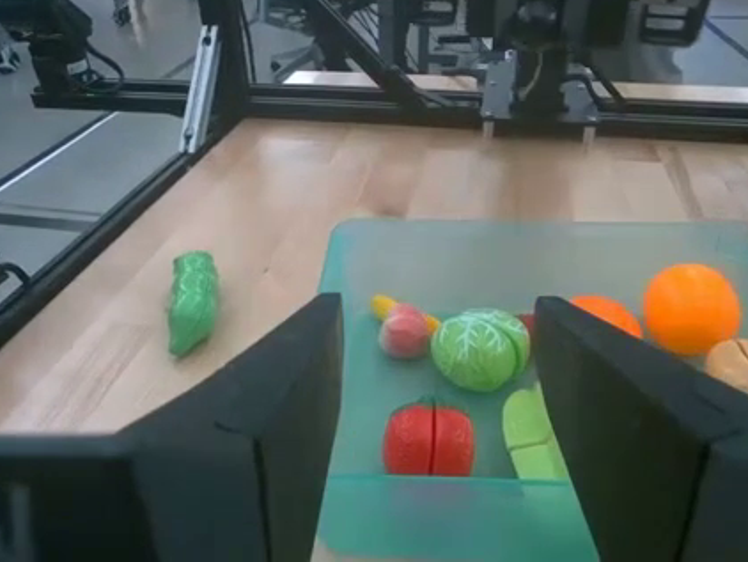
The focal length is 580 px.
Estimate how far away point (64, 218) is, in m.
2.163
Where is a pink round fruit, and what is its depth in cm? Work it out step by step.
Pixel: (403, 339)
Opposite edges: (401, 357), (408, 307)
Size in pixels = √((408 − 401)² + (357 − 307)²) = 50 px
Real size ≈ 2.9 cm
Distance from the camera = focal length × real size / size in pixels = 580 × 2.9 / 50 = 33.6 cm
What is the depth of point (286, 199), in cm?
52.8
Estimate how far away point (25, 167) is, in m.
2.575
